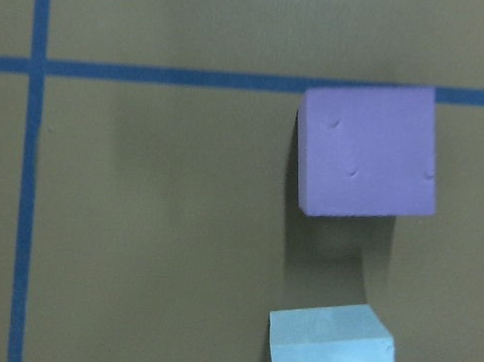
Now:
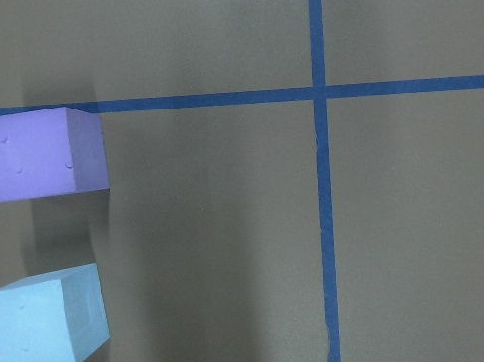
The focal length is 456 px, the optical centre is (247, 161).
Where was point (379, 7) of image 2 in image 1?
out of view
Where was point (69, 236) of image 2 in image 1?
[334, 261]
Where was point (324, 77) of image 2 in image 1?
out of view
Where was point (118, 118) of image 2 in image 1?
hidden
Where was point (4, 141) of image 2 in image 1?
[333, 127]
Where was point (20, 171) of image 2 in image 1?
[353, 173]
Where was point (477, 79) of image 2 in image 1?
out of view
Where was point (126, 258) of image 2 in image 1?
[410, 301]
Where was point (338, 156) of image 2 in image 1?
out of view
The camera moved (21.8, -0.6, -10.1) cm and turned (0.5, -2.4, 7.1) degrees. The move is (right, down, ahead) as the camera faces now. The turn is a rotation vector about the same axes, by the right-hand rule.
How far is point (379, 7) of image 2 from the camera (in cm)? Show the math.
Same point in image 1: out of view, so can't triangulate
Depth by eye ≈ 35.9 cm
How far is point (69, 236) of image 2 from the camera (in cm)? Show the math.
Same point in image 1: (334, 261)
Lens distortion: small
Corrected for the turn = (334, 261) rotated by (-0.5, 2.4, -7.1) degrees = (366, 253)
Parallax in x = 366 − 69 = 297 px
Pixels from centre = 366 − 247 = 119 px
Depth = (focal length × move right − pixels from centre × move ahead) / parallax = (456 × 21.8 − 119 × (-10.1)) / 297 = (9940.8 − (-1201.9)) / 297 = 11142.7 / 297 = 37.5 cm
